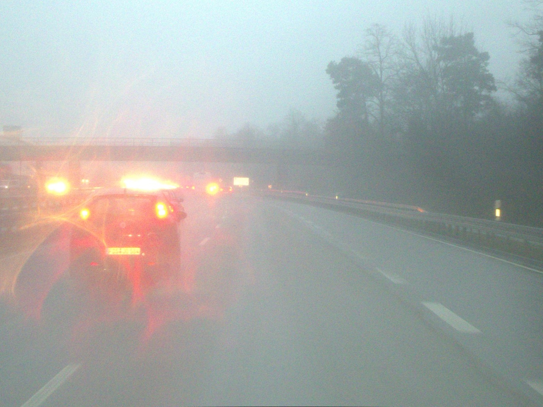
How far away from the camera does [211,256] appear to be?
54.1ft

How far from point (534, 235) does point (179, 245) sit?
1610 cm

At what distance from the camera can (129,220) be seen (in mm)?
16319

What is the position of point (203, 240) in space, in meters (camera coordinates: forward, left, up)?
(16.38, 0.96, -0.51)

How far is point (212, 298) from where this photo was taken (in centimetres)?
1635

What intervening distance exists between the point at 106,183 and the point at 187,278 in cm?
174

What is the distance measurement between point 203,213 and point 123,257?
1293mm

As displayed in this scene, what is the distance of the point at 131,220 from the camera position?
16.4 metres

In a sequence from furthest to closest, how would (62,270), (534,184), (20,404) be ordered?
1. (534,184)
2. (62,270)
3. (20,404)

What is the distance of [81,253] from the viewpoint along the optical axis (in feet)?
53.5

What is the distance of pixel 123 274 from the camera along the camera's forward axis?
16.3 meters

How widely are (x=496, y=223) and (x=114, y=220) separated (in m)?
16.4

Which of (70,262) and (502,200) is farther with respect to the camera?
(502,200)

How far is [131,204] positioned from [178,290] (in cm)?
138

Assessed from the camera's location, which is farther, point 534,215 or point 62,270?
point 534,215

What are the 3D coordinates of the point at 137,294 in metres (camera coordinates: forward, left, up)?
(16.26, 1.87, -1.27)

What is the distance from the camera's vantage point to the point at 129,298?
53.3ft

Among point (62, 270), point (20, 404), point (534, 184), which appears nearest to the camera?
point (20, 404)

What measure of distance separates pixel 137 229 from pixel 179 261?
739mm

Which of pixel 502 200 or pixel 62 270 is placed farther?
pixel 502 200

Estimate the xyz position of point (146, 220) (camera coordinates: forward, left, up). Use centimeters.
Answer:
(1637, 176, -24)

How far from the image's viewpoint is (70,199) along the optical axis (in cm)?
1624

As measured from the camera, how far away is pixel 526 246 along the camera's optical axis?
30.4 metres
